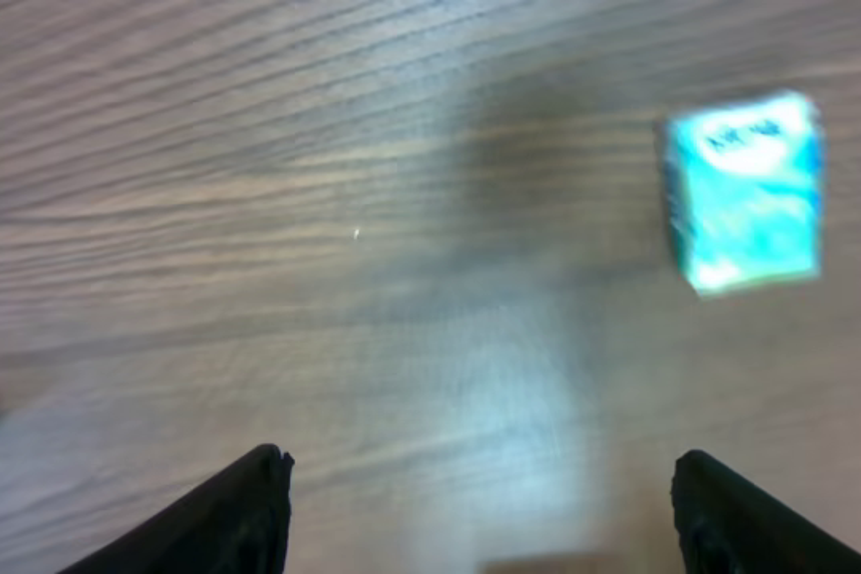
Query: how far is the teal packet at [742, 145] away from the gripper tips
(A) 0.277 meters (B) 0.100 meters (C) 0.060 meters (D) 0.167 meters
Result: D
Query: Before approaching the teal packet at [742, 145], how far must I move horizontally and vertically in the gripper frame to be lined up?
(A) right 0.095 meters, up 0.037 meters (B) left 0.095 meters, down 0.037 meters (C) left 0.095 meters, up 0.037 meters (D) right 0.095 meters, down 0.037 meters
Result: A
